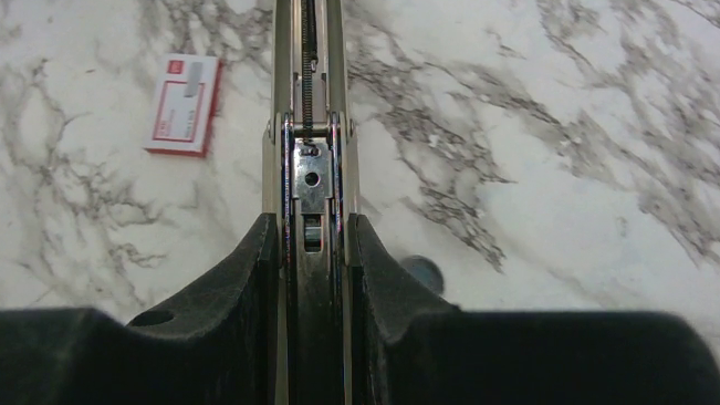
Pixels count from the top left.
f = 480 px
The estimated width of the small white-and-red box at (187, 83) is 1.6 inches.
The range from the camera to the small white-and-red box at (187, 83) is 12.6 inches.
